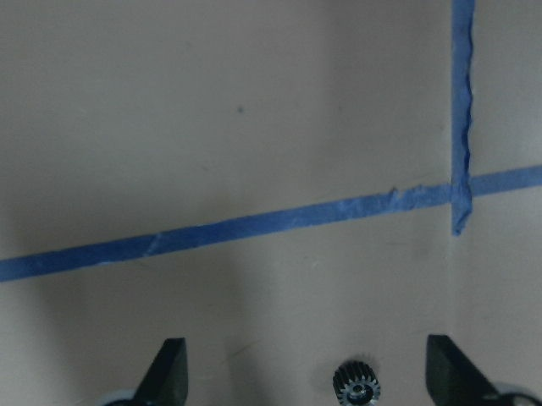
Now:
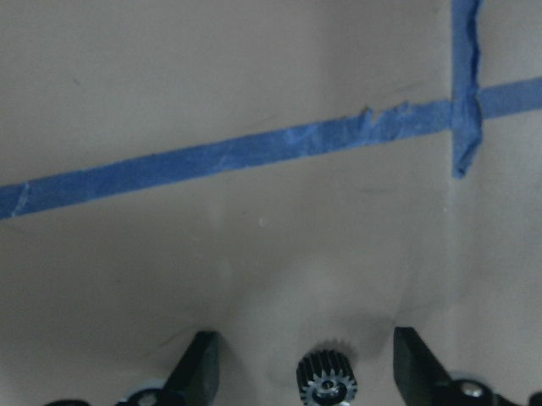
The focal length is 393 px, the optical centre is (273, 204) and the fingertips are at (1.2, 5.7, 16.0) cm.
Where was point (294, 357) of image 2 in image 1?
[331, 367]
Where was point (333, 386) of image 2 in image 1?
[362, 389]
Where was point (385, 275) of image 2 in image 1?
[402, 305]
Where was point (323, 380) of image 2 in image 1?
[354, 384]
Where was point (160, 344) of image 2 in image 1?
[233, 354]
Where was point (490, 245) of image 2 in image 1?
[479, 284]
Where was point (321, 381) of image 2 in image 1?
[353, 385]
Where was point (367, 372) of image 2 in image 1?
[386, 380]
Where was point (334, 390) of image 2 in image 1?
[363, 393]
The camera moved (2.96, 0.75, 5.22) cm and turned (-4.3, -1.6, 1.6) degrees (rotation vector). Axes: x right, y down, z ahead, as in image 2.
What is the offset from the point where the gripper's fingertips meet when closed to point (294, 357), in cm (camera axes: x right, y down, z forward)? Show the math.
Same point in image 1: (331, 367)
Lens distortion: small
Without the rotation = (331, 367) rotated by (4.3, 1.6, -1.6) degrees = (345, 332)
Parallax in x = 345 - 294 = 51 px
Pixels from centre = 345 - 273 = 72 px
Depth = (focal length * move right - pixels from centre * move ahead) / parallax = (393 * 2.96 - 72 * 5.22) / 51 = (1163.28 - 375.84) / 51 = 787.44 / 51 = 15.4 cm
Right of the camera = (x - centre x) * depth / focal length = (294 - 273) * 15.4 / 393 = 0.8 cm
Down from the camera = (y - centre y) * depth / focal length = (357 - 204) * 15.4 / 393 = 6.0 cm
From the fingertips = (right, down, depth) - fingertips = (0.8, 6.0, 15.4) - (1.2, 5.7, 16.0) = (-0.4, 0.3, -0.6) cm
Between the fingers? yes
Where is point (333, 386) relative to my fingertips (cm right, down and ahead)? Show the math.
Same point in image 1: (362, 389)
Lens distortion: small
Without the rotation = (362, 389) rotated by (4.3, 1.6, -1.6) degrees = (375, 353)
Parallax in x = 375 - 333 = 42 px
Pixels from centre = 375 - 273 = 102 px
Depth = (focal length * move right - pixels from centre * move ahead) / parallax = (393 * 2.96 - 102 * 5.22) / 42 = (1163.28 - 532.44) / 42 = 630.84 / 42 = 15.0 cm
Right of the camera = (x - centre x) * depth / focal length = (333 - 273) * 15.0 / 393 = 2.3 cm
Down from the camera = (y - centre y) * depth / focal length = (386 - 204) * 15.0 / 393 = 6.9 cm
From the fingertips = (right, down, depth) - fingertips = (2.3, 6.9, 15.0) - (1.2, 5.7, 16.0) = (1.1, 1.2, -1.0) cm
Between the fingers? maybe
